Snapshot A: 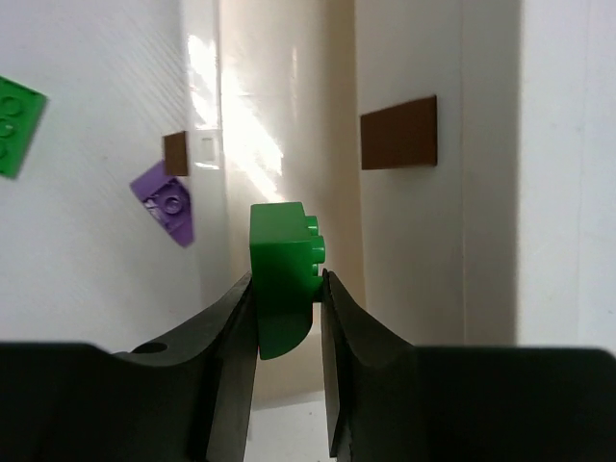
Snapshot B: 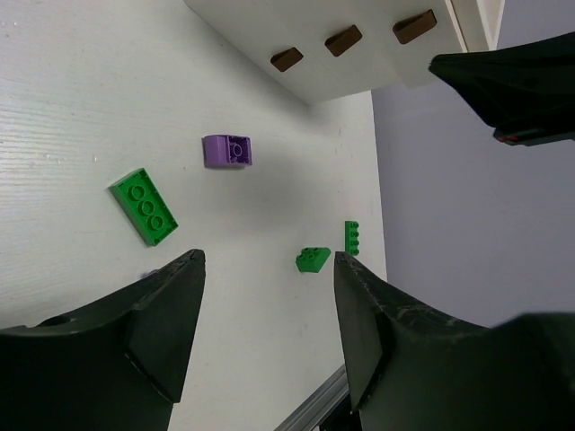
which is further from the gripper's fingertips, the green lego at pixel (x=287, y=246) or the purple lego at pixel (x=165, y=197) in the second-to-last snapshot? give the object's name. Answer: The purple lego
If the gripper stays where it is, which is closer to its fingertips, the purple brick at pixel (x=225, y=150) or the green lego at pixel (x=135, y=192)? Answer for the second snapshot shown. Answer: The green lego
